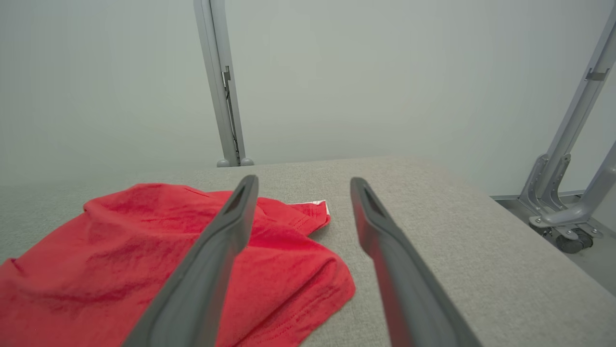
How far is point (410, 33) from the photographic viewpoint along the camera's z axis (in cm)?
58.3

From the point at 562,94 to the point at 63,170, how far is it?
1524 millimetres

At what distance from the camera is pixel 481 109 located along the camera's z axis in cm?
68.2

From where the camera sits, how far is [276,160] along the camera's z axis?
0.723 m

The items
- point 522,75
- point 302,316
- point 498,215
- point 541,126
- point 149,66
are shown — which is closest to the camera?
point 302,316

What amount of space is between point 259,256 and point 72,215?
28.6 centimetres

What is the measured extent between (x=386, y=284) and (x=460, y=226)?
0.838 ft

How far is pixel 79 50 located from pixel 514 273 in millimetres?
899

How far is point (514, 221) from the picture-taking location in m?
0.286

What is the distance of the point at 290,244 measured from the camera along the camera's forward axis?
20.5 cm

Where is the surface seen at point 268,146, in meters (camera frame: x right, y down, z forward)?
(-0.113, -0.071, 0.700)

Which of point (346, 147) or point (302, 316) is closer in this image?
point (302, 316)

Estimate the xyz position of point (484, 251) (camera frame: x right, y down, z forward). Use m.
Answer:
(0.185, 0.084, 0.237)

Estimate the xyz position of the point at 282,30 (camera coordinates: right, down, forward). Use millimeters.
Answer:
(-58, -338, 563)

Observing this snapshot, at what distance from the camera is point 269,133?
0.680 m

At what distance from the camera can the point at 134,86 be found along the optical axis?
23.11 inches

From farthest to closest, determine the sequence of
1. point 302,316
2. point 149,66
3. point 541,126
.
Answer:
1. point 541,126
2. point 149,66
3. point 302,316

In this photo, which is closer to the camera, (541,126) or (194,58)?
(194,58)

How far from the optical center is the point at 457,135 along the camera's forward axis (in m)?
0.718

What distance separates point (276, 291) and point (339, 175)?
23.5cm

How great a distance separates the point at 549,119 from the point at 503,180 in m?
0.233

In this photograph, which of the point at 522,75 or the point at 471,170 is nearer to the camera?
the point at 522,75

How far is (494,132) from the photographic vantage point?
0.721m
